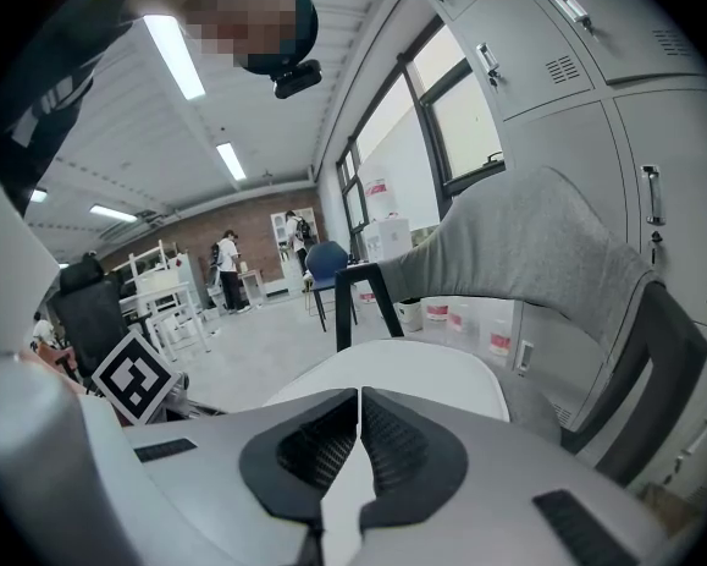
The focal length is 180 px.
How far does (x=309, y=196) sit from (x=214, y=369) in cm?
456.9

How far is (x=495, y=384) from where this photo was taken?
0.212 metres

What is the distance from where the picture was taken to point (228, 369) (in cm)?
138.8

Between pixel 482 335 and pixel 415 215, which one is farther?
pixel 415 215

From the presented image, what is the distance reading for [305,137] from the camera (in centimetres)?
307.6

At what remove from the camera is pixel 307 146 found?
11.109 feet

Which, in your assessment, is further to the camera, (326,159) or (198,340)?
(326,159)

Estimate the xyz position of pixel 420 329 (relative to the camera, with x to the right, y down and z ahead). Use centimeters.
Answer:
(53.6, 36.8, 138.4)

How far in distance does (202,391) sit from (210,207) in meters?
4.689

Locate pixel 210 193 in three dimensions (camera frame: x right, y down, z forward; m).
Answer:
(-3.674, -2.343, 3.878)

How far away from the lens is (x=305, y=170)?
175.91 inches

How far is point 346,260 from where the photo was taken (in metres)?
2.080

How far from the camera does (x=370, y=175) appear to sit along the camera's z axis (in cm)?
144.4

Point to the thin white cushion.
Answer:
[416,373]

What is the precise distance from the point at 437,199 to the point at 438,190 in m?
0.090

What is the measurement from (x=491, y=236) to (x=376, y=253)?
123.4 cm

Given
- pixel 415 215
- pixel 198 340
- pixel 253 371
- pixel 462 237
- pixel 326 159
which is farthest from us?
pixel 326 159

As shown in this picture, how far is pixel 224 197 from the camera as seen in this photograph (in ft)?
12.871
